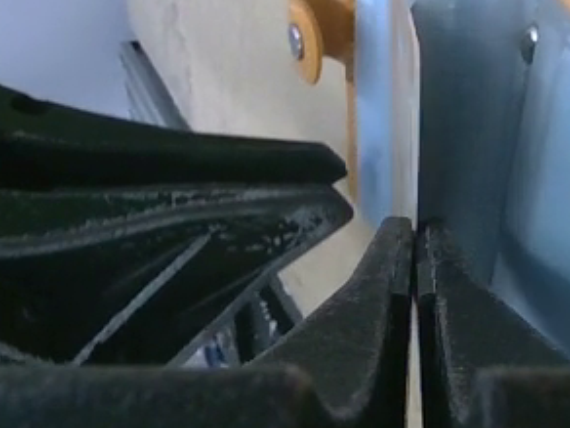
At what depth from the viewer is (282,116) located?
0.305 m

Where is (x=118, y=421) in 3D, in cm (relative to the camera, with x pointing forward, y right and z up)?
(3.5, -0.7, -0.9)

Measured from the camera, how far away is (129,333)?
0.209 meters

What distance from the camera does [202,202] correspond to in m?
0.191

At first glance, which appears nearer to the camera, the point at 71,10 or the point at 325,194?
the point at 325,194

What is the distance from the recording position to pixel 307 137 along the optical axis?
0.280 meters

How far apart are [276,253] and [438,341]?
0.393ft

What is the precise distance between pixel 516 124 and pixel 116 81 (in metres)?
0.650

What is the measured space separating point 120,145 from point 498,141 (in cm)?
10.2

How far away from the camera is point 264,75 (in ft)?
1.031

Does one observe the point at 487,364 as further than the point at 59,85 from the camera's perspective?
No

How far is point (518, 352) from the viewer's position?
0.081m

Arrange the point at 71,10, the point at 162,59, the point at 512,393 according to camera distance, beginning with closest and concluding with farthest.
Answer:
the point at 512,393
the point at 162,59
the point at 71,10

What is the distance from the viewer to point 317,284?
0.312m

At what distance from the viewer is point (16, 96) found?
0.671ft

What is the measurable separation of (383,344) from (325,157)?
0.411 feet

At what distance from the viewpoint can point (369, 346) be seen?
85 mm

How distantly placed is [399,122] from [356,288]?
0.073 metres

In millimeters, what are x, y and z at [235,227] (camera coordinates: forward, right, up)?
(196, -12, -3)

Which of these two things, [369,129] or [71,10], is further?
[71,10]

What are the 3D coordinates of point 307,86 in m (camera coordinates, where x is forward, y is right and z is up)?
(0.267, 0.008, 0.044)

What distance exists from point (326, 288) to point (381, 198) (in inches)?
4.20

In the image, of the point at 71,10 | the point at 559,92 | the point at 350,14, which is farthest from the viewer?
the point at 71,10
